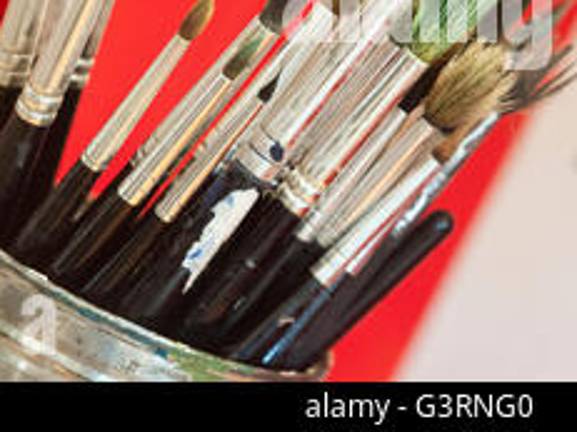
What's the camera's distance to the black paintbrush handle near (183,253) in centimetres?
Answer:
~38.7 centimeters
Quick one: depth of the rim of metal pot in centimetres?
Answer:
~37.8 centimeters
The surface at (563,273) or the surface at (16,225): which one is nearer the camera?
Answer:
The surface at (16,225)
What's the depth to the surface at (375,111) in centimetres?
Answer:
~38.6 centimeters
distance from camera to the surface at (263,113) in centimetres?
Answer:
~38.4 centimeters
